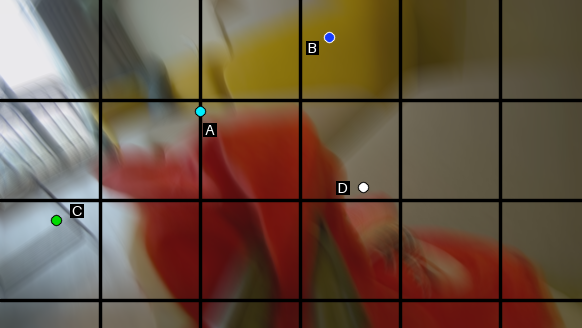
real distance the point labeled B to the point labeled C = 206 cm
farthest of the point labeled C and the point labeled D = The point labeled C
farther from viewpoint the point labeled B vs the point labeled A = The point labeled A
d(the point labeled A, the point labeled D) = 131 cm
